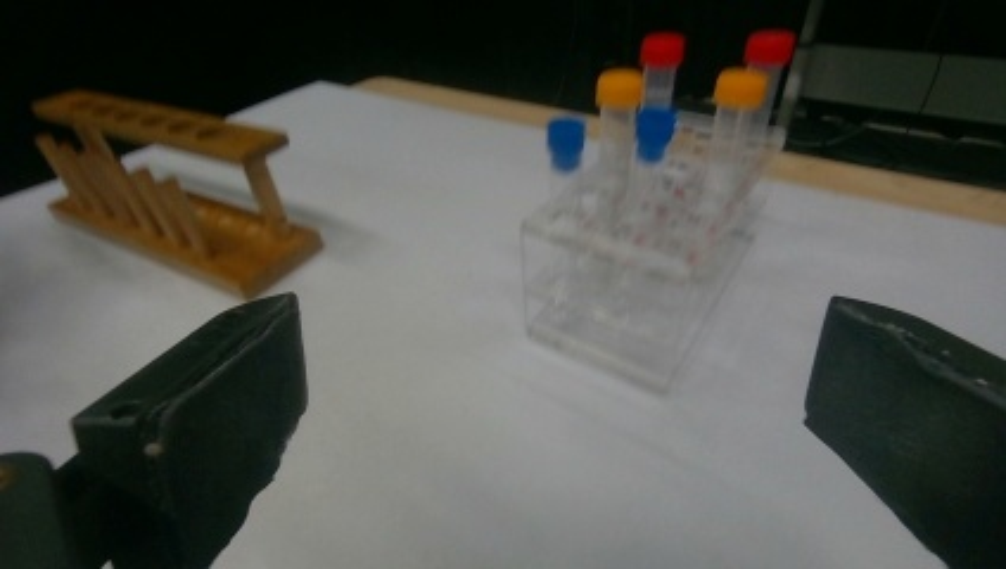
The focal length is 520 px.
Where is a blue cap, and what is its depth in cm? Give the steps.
Pixel: (656, 119)
Edge pixels: (656, 107), (656, 160)
Apparent span = 160 - 107 = 53 px
Actual span ~ 2.1 cm
Distance from the camera = focal length * actual span / apparent span = 520 * 2.1 / 53 = 20.6 cm
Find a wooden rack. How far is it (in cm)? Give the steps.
Pixel: (236, 245)
Edge pixels: (156, 257), (194, 112)
Apparent span = sqrt((194 - 156)**2 + (257 - 112)**2) = 150 px
Actual span ~ 10.1 cm
Distance from the camera = focal length * actual span / apparent span = 520 * 10.1 / 150 = 35.0 cm
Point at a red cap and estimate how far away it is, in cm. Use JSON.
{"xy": [769, 41], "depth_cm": 25.2}
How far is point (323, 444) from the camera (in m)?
0.236
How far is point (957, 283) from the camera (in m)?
0.293
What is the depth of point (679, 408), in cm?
23.9
